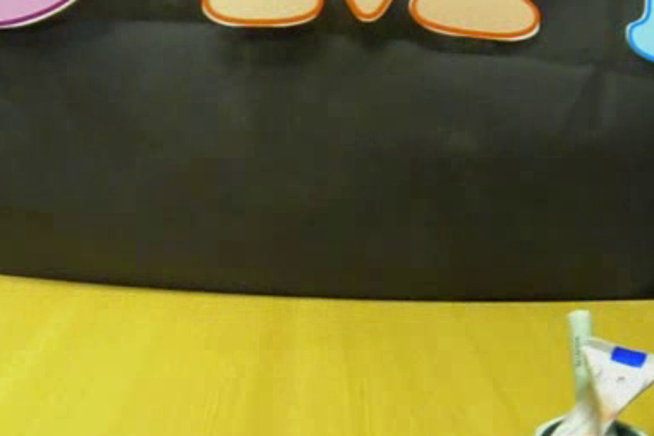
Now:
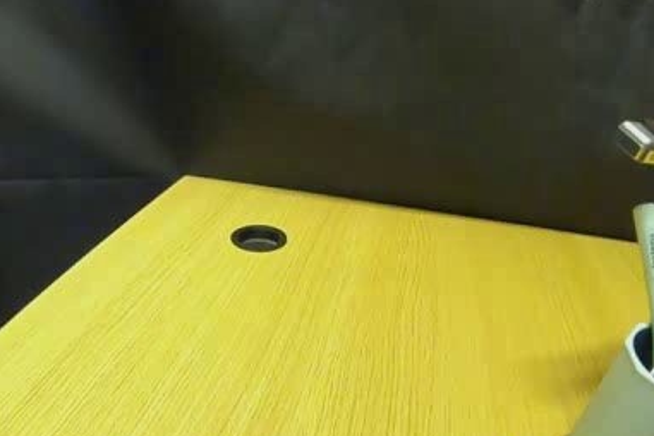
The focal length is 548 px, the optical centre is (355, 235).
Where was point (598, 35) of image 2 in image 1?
[264, 88]
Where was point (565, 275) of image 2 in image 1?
[260, 344]
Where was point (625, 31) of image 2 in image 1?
[296, 78]
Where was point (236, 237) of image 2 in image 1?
out of view
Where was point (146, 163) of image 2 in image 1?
out of view
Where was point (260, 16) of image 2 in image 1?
out of view
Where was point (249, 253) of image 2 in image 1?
out of view
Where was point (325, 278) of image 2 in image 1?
out of view
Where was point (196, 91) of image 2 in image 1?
out of view
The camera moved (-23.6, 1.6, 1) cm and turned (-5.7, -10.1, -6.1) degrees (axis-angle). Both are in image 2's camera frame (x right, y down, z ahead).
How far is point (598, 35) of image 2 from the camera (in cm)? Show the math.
Same point in image 1: (264, 88)
Lens distortion: too large to triangulate
Depth by eye: about 50.5 cm
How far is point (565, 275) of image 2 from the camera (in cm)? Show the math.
Same point in image 1: (260, 344)
Lens distortion: too large to triangulate
Depth by eye: about 53.1 cm
